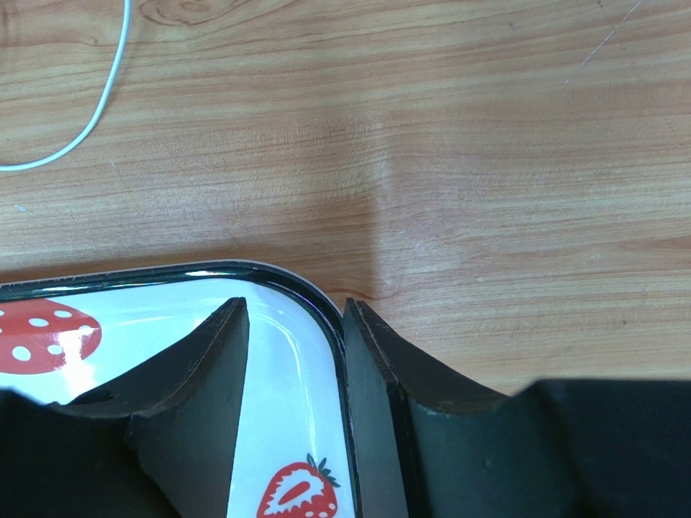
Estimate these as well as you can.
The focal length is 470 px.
Q: How far back from the lens is the tray @ (167, 275)? (Unit: centimetres) Answer in a sentence.
A: It's roughly 16 centimetres from the lens.
Q: depth from camera for the point at (593, 170)
(Unit: centimetres) Answer in a sentence.
A: Its depth is about 17 centimetres.
Q: Work out how far the point at (217, 473) is from the camera's viewpoint. (Unit: centimetres) Answer in a sentence.
A: The depth is 9 centimetres.
Q: For this image, determine the depth of the point at (6, 219). (Unit: centimetres) Tell me briefly.
A: 17 centimetres, roughly.
Q: Identify whichever of the point at (195, 31) and the point at (281, 416) lies farther from the camera. Answer in a sentence.
A: The point at (281, 416) is the more distant one.
